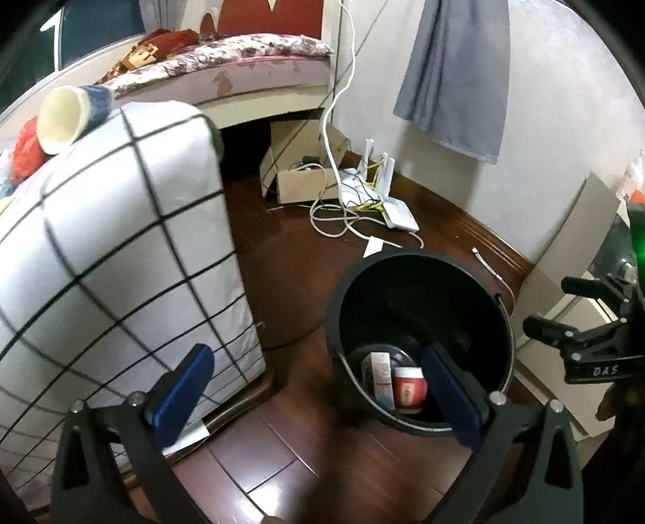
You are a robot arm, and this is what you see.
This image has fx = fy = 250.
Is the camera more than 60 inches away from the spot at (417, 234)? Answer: no
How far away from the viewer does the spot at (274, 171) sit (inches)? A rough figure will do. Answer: 30 inches
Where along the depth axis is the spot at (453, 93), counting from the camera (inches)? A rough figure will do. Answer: 15 inches
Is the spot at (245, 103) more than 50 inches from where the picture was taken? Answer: no
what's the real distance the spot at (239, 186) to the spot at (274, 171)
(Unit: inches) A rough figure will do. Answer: 7 inches
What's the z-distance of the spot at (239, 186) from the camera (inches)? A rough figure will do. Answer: 34 inches
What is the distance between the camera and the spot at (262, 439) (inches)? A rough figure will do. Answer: 14 inches
